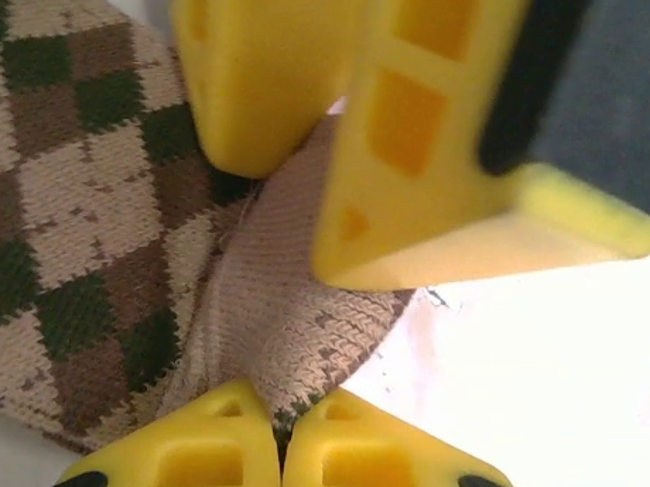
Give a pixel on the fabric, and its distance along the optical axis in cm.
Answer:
[4, 153], 9.2 cm

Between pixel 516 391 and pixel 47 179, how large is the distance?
128 mm

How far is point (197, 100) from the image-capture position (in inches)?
4.04

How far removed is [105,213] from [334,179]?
0.05m

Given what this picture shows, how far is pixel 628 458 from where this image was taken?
17.4cm

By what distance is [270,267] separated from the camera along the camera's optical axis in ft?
0.31

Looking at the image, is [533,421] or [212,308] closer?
[212,308]

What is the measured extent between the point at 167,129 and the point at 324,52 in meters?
0.03

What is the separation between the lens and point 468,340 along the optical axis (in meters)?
0.15

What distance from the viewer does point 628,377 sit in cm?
18.1

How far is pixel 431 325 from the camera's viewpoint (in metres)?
0.14

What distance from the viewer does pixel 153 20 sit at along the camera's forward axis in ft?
0.40

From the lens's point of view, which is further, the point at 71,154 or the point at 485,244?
the point at 71,154

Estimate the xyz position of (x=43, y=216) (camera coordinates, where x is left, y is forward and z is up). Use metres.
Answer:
(0.049, 0.093, 0.005)

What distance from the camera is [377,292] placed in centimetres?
8.4

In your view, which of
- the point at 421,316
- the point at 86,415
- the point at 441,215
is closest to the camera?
the point at 441,215

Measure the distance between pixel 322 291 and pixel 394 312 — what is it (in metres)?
0.01

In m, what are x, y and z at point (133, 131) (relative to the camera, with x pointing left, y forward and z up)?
(0.037, 0.104, 0.022)
